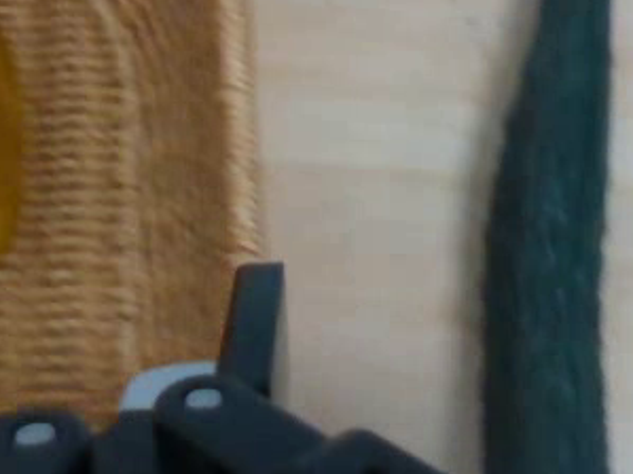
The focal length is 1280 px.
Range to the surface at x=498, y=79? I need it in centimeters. 42 cm.
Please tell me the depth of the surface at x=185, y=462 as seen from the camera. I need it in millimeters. 133 mm.
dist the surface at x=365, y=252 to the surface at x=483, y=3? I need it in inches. 4 in.
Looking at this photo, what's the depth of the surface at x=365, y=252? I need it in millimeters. 401 mm.
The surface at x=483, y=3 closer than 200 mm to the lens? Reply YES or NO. NO.
